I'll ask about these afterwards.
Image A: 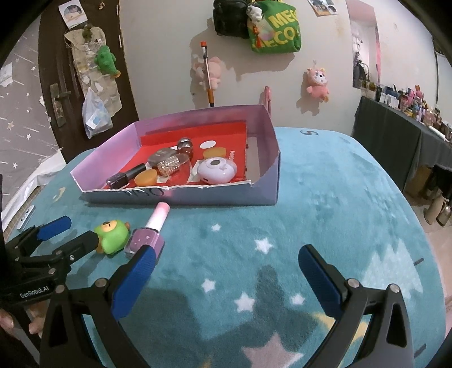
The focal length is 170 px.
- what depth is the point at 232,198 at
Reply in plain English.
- Maybe 7.4 inches.
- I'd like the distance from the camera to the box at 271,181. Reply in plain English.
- Looks like 6.7 inches.
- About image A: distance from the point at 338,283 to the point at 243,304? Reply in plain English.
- roughly 3.1 inches
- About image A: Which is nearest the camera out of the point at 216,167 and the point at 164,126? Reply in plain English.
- I'd say the point at 216,167.
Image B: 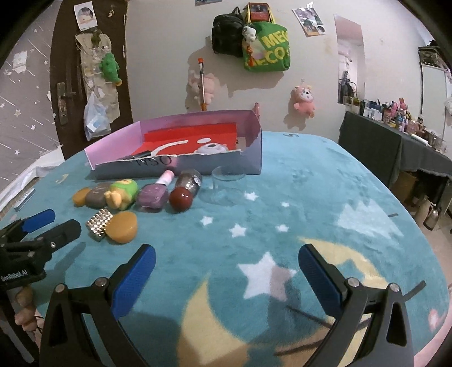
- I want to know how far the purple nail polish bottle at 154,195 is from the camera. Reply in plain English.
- Roughly 7.2 inches.
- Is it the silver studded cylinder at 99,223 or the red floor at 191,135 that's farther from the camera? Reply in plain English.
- The red floor sits farther back.
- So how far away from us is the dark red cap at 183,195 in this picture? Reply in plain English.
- I'd say 7.0 inches.
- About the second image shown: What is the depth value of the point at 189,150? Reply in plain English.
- Maybe 13.6 inches.
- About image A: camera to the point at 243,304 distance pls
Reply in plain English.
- The camera is 4.6 inches from the point at 243,304.
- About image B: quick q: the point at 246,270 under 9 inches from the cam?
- yes
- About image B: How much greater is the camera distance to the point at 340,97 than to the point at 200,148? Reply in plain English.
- Something like 28.9 inches.
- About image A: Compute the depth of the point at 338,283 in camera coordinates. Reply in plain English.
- That's 2.5 inches.
